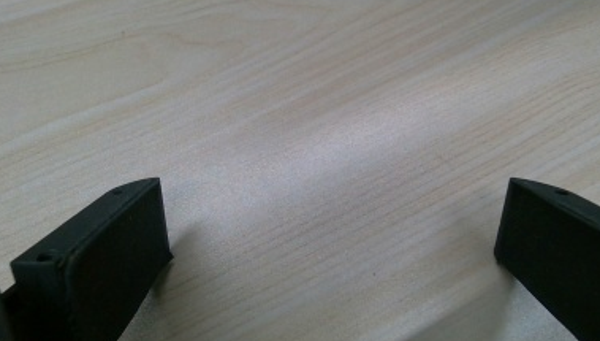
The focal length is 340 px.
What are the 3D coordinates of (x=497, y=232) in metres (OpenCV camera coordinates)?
(0.059, 0.019, 0.103)

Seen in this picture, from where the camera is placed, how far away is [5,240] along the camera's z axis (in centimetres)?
10.3

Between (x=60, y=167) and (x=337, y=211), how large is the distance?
0.303 feet

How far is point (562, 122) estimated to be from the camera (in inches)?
4.70

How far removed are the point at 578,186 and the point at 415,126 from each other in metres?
0.054

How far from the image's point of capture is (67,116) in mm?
122

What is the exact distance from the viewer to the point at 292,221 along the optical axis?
10.5 centimetres

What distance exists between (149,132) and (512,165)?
0.122 meters

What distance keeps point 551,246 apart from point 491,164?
4.6 cm

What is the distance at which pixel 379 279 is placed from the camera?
0.319 ft

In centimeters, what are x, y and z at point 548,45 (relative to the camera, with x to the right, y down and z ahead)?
(9.8, -4.9, 13.5)

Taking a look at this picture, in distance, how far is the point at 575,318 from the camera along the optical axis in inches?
2.66

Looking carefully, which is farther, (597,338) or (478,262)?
(478,262)

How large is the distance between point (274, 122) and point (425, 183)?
54 mm

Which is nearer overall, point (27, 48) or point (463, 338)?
point (463, 338)

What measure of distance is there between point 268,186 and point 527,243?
7.1cm

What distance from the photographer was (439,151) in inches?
4.52

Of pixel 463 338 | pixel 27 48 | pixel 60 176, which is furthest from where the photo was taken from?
pixel 27 48

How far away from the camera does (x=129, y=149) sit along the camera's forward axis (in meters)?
0.116

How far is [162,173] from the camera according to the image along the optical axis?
112 millimetres

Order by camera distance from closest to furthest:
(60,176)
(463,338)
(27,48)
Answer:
(463,338), (60,176), (27,48)

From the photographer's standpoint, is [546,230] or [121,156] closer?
[546,230]

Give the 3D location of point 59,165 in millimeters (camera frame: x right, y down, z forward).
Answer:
(-80, -2, 113)
